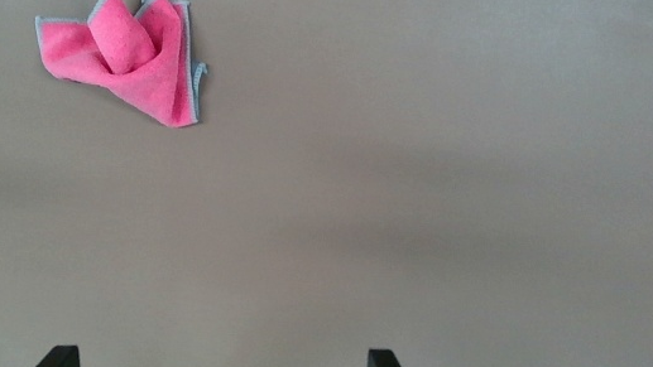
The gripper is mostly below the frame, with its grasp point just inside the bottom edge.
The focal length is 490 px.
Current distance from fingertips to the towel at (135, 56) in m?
0.395 m

